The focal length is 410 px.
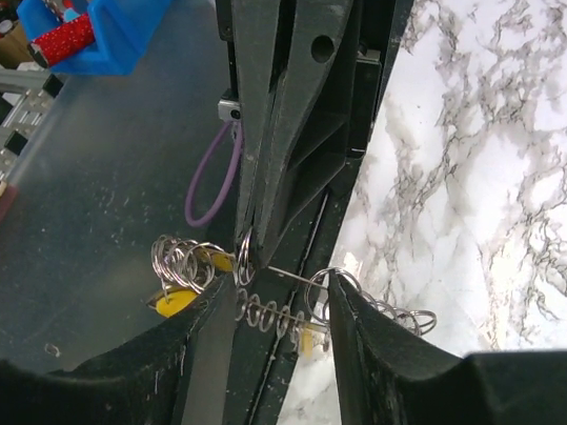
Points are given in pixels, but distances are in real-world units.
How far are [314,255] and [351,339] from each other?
1.190 feet

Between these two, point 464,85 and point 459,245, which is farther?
point 464,85

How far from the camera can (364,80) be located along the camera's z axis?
179mm

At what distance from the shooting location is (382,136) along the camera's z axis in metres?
0.492

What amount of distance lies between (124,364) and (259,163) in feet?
0.300

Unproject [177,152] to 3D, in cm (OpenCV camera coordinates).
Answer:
(-14.5, -8.2, 57.2)

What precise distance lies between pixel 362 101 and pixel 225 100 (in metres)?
0.071

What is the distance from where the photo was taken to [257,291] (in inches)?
17.73

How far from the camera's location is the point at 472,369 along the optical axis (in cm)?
3.4

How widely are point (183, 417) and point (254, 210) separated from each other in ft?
0.268

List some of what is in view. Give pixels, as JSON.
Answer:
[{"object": "keyring", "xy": [244, 260]}]

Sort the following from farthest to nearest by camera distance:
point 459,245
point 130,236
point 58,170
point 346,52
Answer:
point 58,170, point 130,236, point 459,245, point 346,52

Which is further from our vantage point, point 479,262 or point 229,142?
point 229,142

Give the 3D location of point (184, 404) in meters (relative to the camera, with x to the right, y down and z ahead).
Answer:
(-0.020, 0.038, 0.081)

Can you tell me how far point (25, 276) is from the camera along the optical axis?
552 mm

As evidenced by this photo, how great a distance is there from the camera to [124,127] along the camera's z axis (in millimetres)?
627

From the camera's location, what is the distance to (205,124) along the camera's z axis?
0.580 meters

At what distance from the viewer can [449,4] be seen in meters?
0.555
